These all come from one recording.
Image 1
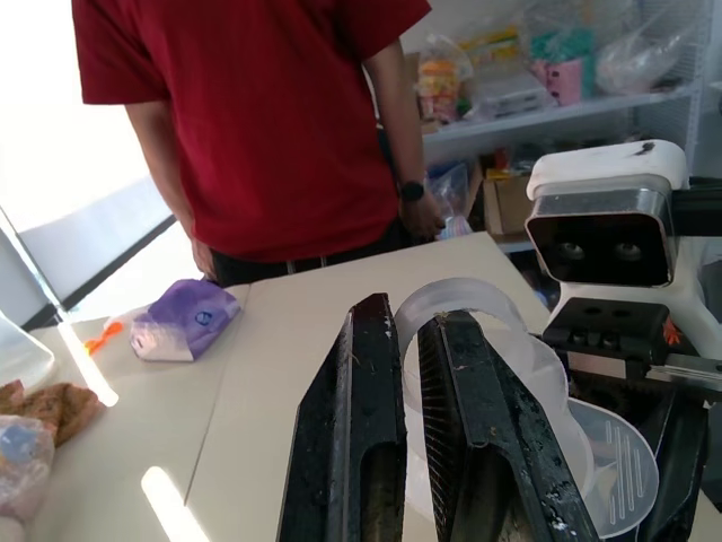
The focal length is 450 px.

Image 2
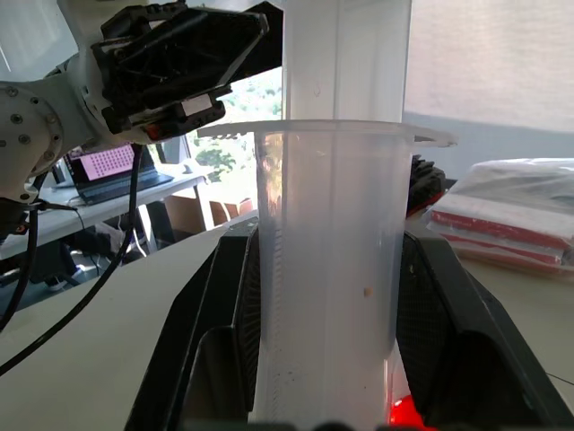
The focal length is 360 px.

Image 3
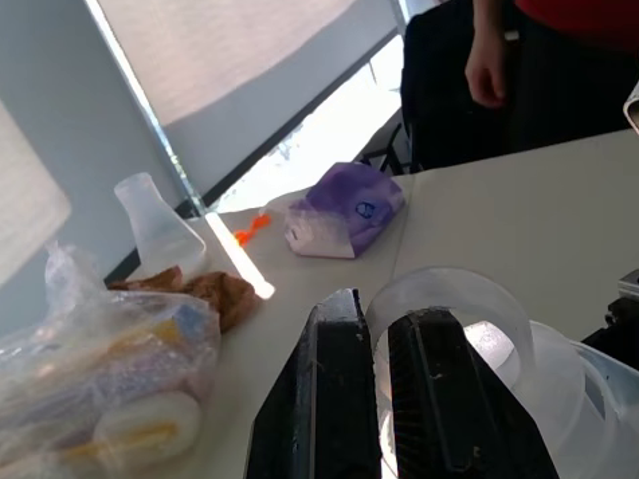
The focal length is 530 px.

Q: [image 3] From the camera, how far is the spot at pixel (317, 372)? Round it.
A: 7cm
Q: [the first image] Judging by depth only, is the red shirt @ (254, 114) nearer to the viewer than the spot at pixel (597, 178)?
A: no
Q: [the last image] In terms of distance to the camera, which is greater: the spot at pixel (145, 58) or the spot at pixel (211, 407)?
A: the spot at pixel (145, 58)
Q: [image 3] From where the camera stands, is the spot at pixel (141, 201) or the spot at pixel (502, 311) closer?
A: the spot at pixel (502, 311)
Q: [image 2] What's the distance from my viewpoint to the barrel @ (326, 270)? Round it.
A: 8cm
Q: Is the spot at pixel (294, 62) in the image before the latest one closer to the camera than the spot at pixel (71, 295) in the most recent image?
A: yes
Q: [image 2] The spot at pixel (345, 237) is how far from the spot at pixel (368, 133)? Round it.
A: 2cm
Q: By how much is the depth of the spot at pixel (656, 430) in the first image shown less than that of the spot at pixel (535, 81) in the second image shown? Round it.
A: 54cm
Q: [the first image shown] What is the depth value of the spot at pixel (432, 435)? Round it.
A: 8cm
